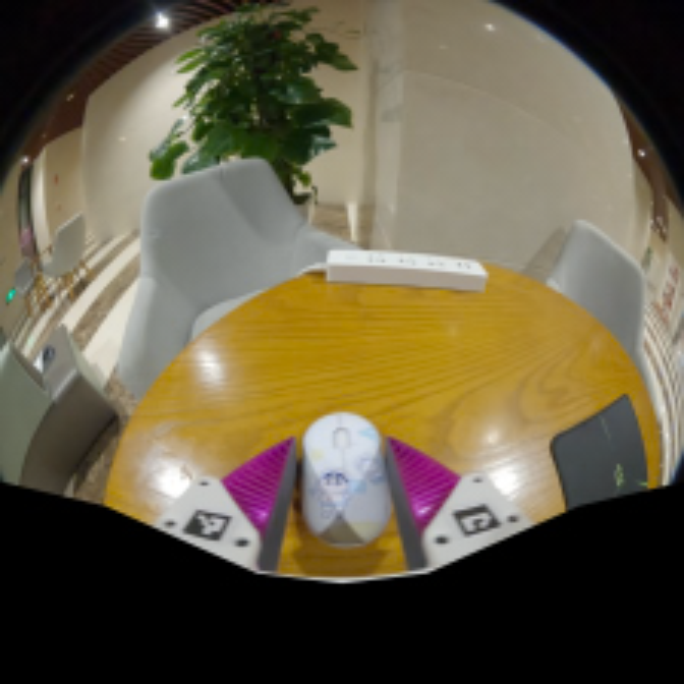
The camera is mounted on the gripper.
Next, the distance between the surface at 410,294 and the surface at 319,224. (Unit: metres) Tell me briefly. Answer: 2.540 m or so.
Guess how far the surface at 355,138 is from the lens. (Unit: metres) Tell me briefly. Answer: It's 2.432 m away.
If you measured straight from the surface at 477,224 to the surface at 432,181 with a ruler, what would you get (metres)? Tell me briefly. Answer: Best guess: 0.226 m.
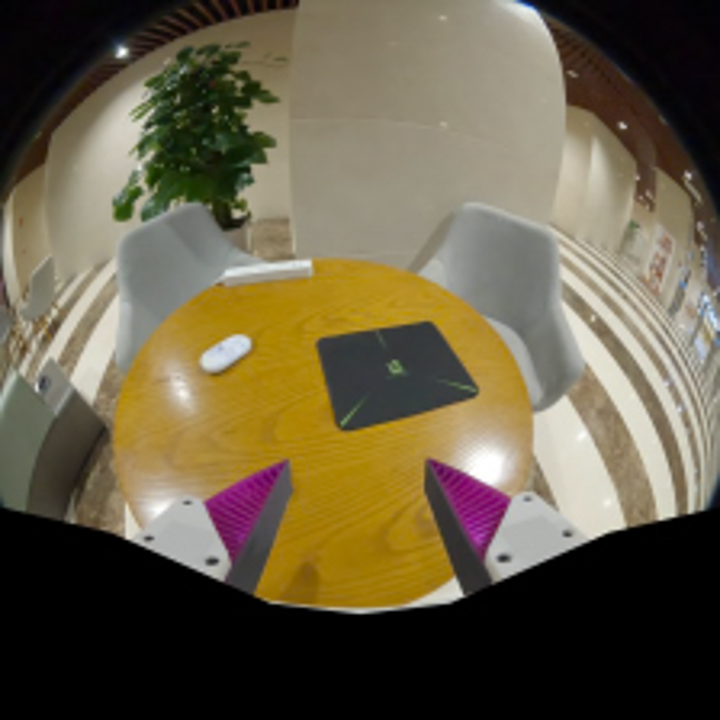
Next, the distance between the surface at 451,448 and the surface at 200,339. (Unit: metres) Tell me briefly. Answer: 0.516 m or so.
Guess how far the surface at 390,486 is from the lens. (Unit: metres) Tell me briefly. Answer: It's 0.344 m away.
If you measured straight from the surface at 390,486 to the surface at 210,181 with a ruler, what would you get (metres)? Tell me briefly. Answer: Best guess: 1.641 m.
